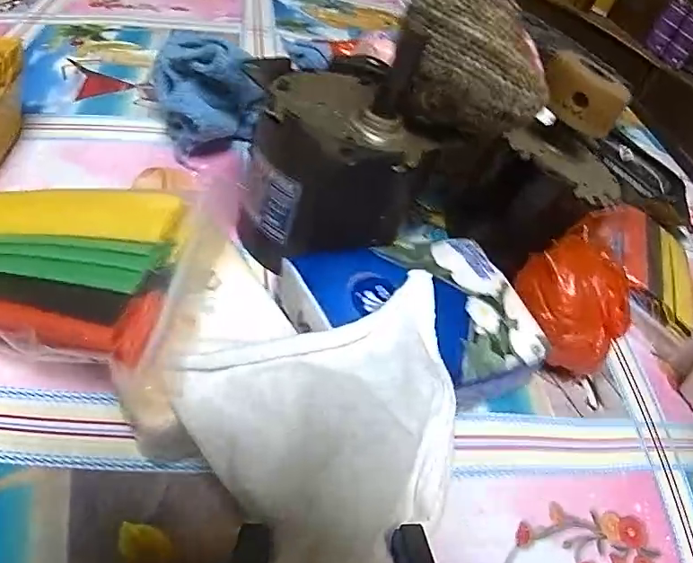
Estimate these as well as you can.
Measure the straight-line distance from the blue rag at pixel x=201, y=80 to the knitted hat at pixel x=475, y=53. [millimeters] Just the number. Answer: 110
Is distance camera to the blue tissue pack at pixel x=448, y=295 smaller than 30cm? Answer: Yep.
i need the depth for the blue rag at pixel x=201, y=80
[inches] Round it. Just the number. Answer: 8
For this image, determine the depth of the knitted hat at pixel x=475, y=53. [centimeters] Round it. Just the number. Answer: 15
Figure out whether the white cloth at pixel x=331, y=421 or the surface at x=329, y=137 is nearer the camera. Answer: white cloth at pixel x=331, y=421
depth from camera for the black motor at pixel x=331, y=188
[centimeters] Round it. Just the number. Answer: 16
